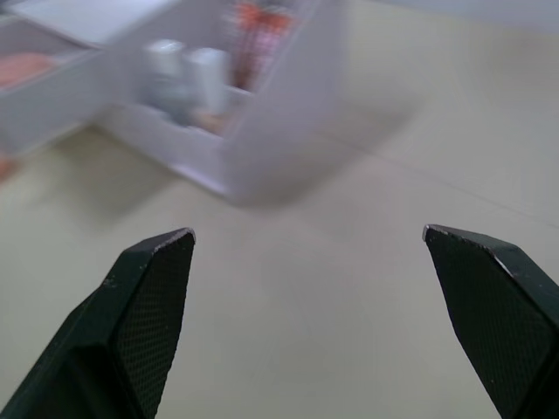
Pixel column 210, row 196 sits 31.3 cm from the camera.
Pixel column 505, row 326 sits 6.7 cm from the camera.
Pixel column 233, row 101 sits 28.3 cm from the camera.
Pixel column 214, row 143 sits 27.1 cm from the camera.
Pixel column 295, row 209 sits 30.2 cm from the camera.
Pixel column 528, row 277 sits 6.5 cm from the camera.
